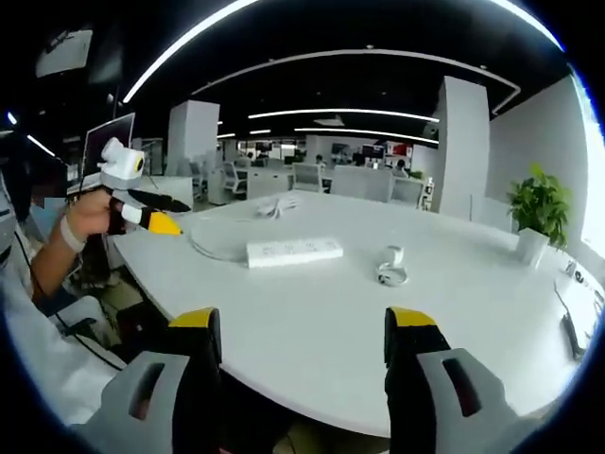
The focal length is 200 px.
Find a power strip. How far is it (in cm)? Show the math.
Position in the image: (295, 251)
Endpoints: (294, 240), (295, 264)
Size in the image = sqrt((295 - 294)^2 + (264 - 240)^2) = 24 px
True size: about 5.1 cm
Depth = focal length * true size / size in the image = 200 * 5.1 / 24 = 42.5 cm
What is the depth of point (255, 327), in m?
0.229
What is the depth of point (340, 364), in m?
0.180
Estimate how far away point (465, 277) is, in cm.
33.9
